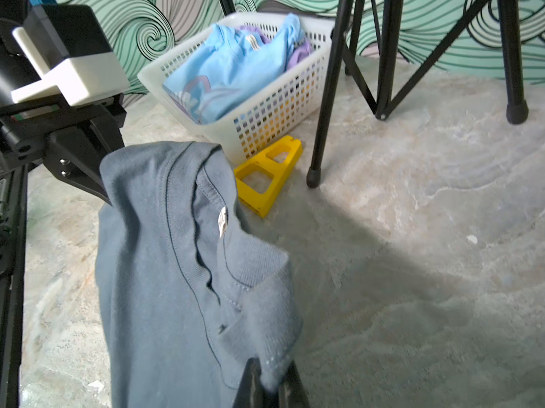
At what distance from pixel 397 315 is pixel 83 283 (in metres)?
0.383

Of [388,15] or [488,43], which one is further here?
[488,43]

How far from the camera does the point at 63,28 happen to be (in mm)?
126

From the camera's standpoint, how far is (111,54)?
0.149 metres

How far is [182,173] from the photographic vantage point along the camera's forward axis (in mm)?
218

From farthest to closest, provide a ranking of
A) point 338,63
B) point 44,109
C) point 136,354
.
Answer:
point 136,354, point 338,63, point 44,109

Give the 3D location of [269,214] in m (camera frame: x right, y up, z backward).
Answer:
(-0.004, -0.012, -0.289)

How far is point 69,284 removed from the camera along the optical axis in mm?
313

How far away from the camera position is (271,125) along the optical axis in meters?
0.342

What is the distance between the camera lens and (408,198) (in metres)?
0.270

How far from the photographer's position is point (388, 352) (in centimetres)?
19.8

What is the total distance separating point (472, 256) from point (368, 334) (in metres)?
0.124

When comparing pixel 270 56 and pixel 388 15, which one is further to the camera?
pixel 270 56

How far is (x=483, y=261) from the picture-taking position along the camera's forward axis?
22.2 centimetres

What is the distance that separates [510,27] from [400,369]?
0.340 metres

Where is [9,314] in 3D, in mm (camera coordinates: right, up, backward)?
(-372, -146, -312)

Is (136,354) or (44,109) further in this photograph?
(136,354)

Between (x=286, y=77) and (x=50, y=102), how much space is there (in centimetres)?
25.1

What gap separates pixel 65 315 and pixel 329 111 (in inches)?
15.97

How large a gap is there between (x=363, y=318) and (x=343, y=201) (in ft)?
0.394

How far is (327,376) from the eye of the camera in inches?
7.83

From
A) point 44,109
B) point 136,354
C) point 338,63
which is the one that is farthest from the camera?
point 136,354

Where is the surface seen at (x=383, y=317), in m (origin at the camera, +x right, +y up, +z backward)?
(0.100, -0.096, -0.211)
